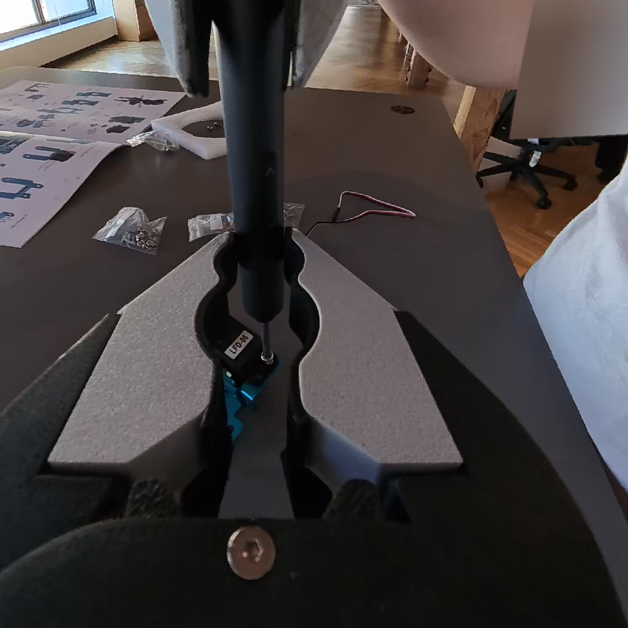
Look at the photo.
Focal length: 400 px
the point at (367, 100) → the point at (607, 321) length (cm) = 50.4
lens-to-point at (209, 0) distance (cm) = 7.9
lens-to-point at (367, 100) distance (cm) = 60.9
depth to the point at (405, 500) (cm) = 6.5
point-to-point distance the point at (307, 143)–the point at (405, 500) (cm) = 47.3
true distance the point at (459, 322) to the point at (209, 0) (cm) = 24.9
